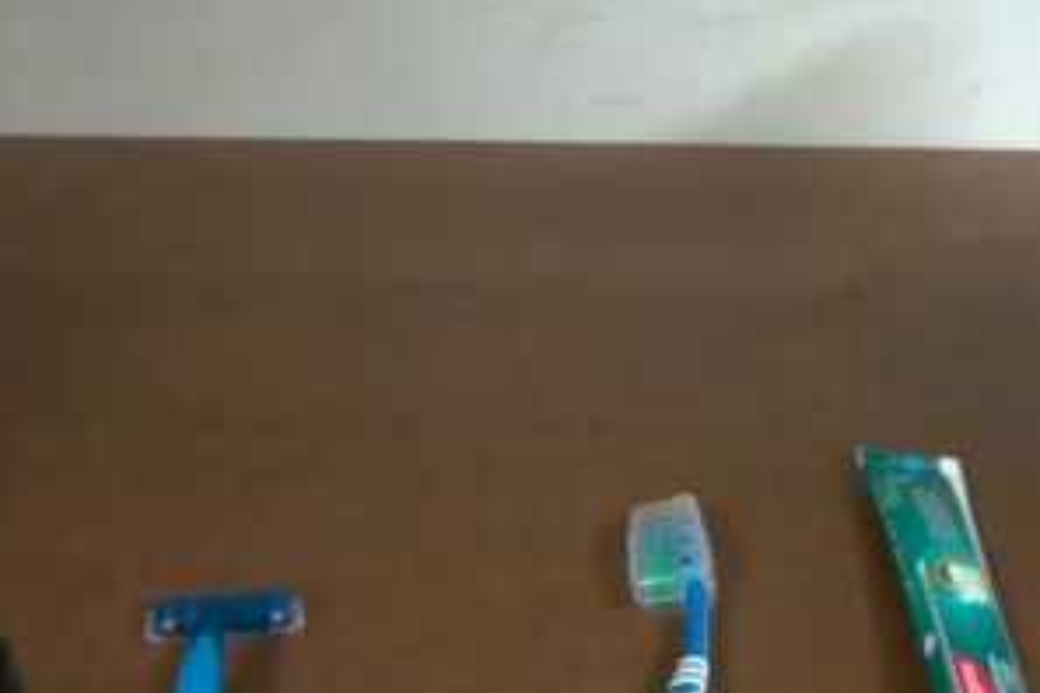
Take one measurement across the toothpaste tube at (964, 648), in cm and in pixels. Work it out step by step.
Real size ~ 2.2 cm
Endpoints: (925, 661), (1005, 636)
Size in pixels = sqrt((1005 - 925)**2 + (661 - 636)**2) = 84 px
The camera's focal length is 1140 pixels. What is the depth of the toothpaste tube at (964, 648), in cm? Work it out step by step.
Depth = focal length * real size / size in pixels = 1140 * 2.2 / 84 = 29.9 cm
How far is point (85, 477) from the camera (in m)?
0.389
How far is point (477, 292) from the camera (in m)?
0.494
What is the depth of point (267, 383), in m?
0.438
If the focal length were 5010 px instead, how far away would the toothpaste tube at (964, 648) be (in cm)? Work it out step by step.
Depth = focal length * real size / size in pixels = 5010 * 2.2 / 84 = 131.2 cm
